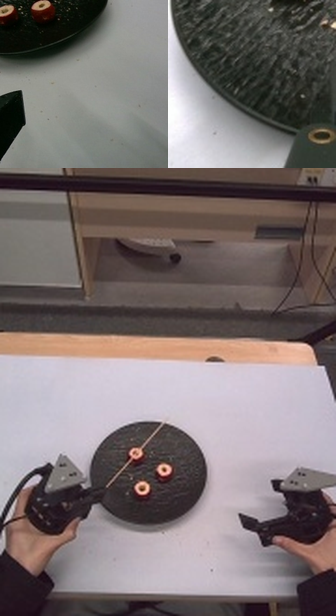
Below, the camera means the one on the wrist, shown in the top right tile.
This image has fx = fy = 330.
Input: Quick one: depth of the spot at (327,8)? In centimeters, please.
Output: I'd estimate 18.6 centimeters.
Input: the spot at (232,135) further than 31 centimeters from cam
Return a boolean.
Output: false
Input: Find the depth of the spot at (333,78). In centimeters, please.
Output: That's 9.1 centimeters.
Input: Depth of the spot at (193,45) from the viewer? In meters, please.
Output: Roughly 0.170 meters from the viewpoint.
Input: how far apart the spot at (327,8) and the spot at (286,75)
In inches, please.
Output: Close to 2.1 inches.
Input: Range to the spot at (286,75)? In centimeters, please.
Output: It's roughly 16.2 centimeters from the lens.
